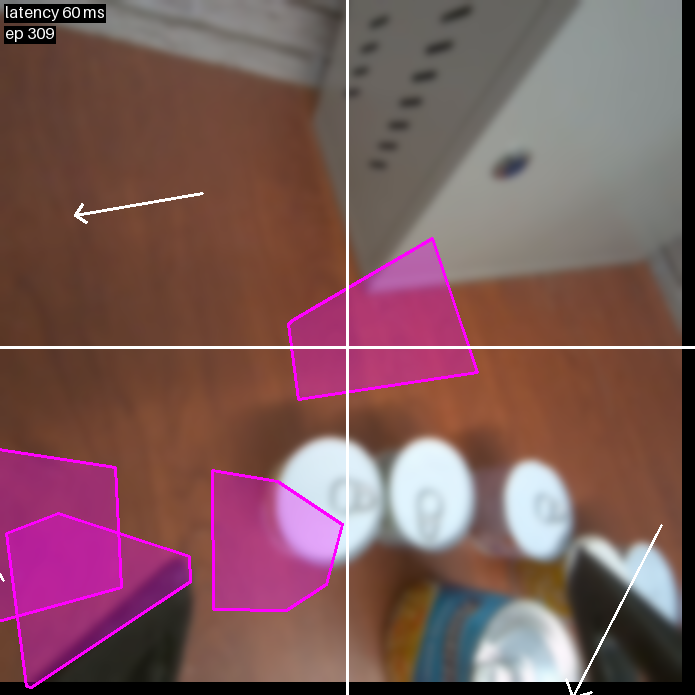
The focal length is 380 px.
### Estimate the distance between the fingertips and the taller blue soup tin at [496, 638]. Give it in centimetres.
17.8 cm

